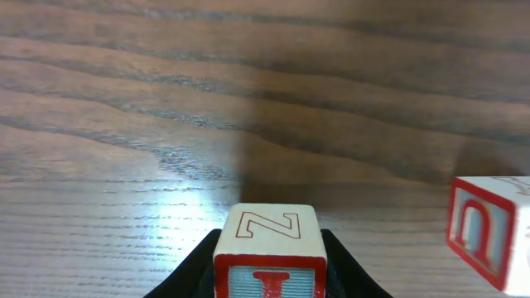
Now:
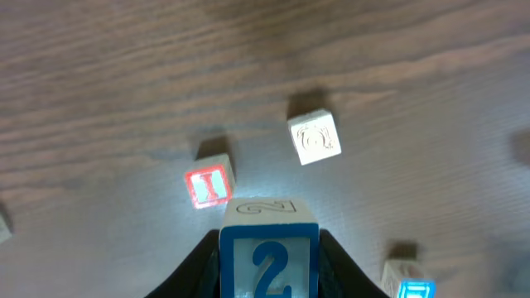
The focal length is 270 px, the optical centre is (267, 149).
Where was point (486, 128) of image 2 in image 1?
out of view
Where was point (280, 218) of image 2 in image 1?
moved
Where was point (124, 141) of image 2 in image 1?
[120, 112]
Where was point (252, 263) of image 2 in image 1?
moved
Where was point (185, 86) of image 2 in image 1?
[281, 43]
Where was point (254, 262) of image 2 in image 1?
moved
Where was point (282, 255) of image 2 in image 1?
moved
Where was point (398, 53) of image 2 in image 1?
out of view
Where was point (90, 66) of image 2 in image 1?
out of view
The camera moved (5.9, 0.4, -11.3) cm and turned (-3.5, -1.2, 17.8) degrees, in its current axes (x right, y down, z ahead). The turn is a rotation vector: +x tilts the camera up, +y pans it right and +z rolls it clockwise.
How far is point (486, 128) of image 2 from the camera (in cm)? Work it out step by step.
Same point in image 1: out of view, so can't triangulate
Estimated depth ≈ 21.9 cm
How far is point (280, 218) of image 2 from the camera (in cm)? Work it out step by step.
Same point in image 1: it moved, so can't triangulate
Estimated depth ≈ 8.6 cm
